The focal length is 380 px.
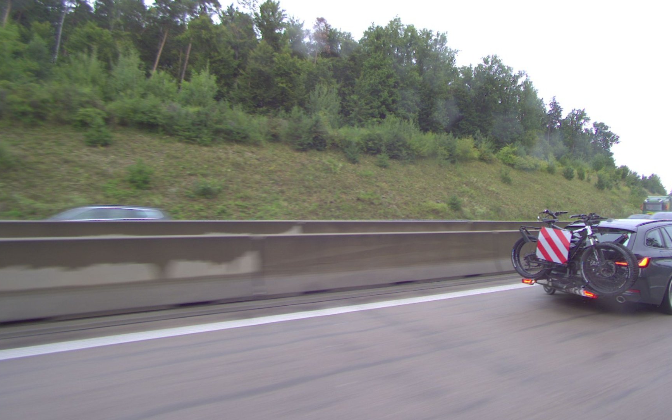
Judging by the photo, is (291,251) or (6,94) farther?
(6,94)

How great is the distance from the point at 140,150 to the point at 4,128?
345 inches

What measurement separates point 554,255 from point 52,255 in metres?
6.41

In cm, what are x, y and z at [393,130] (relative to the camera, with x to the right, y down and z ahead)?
(728, -956, 4764)

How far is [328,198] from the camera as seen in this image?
3413 cm

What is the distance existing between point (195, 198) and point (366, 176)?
17900 millimetres

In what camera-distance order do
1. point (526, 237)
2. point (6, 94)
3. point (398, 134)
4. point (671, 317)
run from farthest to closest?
point (398, 134) → point (6, 94) → point (671, 317) → point (526, 237)

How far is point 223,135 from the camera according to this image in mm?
37613

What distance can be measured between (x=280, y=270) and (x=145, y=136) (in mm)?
31015

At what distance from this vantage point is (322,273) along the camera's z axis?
7002 mm

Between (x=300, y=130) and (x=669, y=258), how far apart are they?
1441 inches

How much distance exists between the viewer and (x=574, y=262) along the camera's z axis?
15.3 ft

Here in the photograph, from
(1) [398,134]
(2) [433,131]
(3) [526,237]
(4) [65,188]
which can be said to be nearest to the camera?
(3) [526,237]

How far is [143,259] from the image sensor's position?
567 cm

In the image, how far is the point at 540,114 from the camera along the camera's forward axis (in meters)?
4.66

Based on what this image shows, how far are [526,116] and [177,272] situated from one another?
17.6 ft

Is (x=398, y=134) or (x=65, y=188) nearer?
(x=65, y=188)

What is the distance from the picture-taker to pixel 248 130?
38739 mm

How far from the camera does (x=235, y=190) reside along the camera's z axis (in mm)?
30869

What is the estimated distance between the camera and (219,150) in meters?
35.0

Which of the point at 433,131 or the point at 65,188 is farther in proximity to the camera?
the point at 433,131

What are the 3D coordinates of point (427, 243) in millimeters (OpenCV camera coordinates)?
(1270, 451, 5272)

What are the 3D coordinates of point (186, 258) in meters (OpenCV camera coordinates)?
(-2.27, 0.71, 5.91)
